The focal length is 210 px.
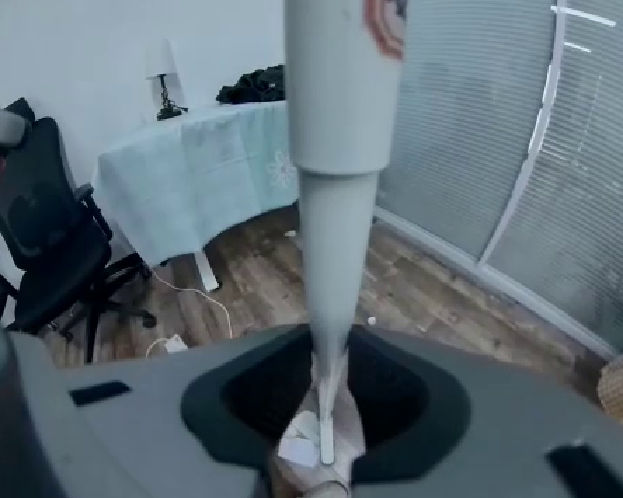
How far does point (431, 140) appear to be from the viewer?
2.733 feet

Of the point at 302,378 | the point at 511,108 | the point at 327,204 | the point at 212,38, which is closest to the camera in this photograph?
the point at 327,204

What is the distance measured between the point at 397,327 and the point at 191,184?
963mm

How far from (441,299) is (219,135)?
1.149 m

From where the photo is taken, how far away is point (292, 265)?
1137mm

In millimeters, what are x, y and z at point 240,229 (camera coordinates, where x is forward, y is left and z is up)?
(1392, 476, 125)

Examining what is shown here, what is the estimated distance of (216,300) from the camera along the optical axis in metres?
1.007

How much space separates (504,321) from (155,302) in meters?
1.726

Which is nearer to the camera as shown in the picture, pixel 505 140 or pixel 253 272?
pixel 505 140

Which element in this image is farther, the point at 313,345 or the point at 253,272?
the point at 253,272

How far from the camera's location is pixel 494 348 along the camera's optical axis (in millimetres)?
682

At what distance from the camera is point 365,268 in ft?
3.544

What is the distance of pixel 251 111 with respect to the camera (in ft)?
2.104

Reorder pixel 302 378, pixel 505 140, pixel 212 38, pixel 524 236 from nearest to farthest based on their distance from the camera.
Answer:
pixel 302 378 < pixel 505 140 < pixel 524 236 < pixel 212 38

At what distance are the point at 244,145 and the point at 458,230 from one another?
1.088 metres

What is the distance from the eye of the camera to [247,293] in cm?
102.8

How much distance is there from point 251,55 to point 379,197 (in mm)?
1183

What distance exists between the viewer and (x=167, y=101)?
0.785 metres

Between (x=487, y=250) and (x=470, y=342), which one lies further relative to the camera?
(x=487, y=250)

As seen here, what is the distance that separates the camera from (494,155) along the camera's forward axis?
0.629m

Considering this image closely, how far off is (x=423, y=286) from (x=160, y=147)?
1201 millimetres

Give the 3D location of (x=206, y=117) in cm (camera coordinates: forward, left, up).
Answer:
(58.6, 35.6, 42.2)

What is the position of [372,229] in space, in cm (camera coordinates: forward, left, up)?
(129.9, -38.6, 12.0)
